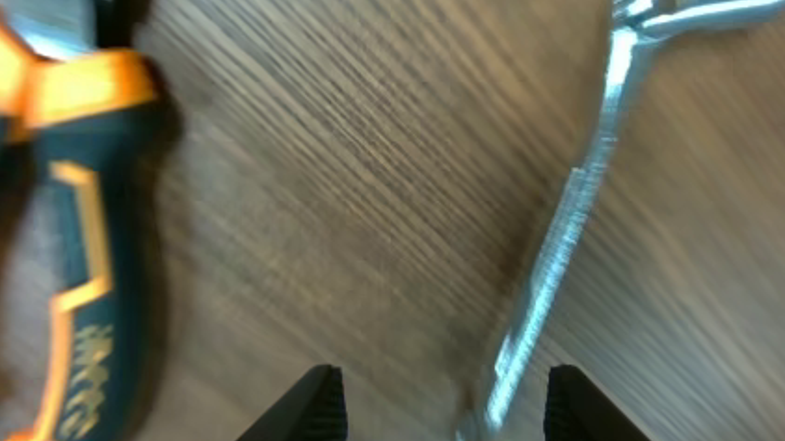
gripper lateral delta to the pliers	Left 7.4 cm.
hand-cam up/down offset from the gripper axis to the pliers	Up 3.7 cm.
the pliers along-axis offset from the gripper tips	3.7 cm.
